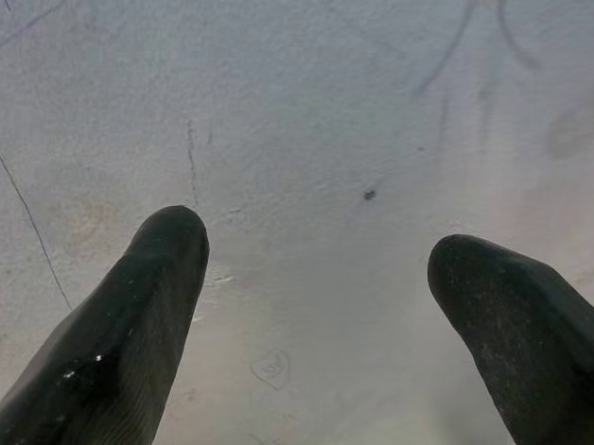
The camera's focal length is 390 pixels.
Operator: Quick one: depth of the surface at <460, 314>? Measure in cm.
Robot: ~9.2 centimeters
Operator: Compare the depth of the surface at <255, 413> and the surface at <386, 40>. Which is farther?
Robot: the surface at <255, 413>
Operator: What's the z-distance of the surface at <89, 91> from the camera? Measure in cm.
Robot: ~18.2 centimeters
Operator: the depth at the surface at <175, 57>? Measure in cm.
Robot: ~18.5 centimeters
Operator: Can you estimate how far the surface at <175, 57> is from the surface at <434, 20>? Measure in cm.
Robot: ~14.1 centimeters
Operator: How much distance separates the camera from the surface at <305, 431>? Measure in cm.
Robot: ~35.1 centimeters
